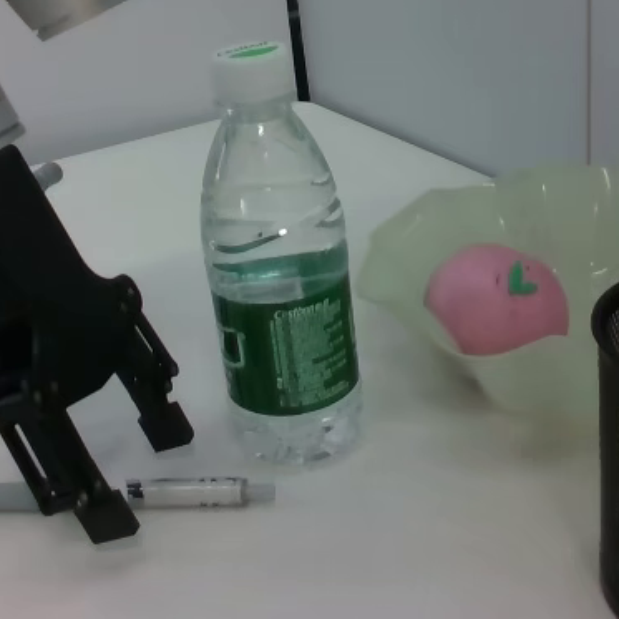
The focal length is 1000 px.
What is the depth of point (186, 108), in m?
0.95
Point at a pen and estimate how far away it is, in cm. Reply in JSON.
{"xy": [188, 493], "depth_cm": 41.8}
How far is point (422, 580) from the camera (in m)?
0.37
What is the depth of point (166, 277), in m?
0.64
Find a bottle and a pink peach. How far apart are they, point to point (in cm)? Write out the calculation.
Bottle: pixel (277, 321), depth ≈ 40.4 cm
Pink peach: pixel (497, 297), depth ≈ 45.4 cm
Offset in the image plane ≈ 9.8 cm
Depth offset = 45.4 − 40.4 = 5.0 cm
Total distance = √(offset in the image plane² + depth offset²) = √(9.8² + 5.0²) = 11.0 cm
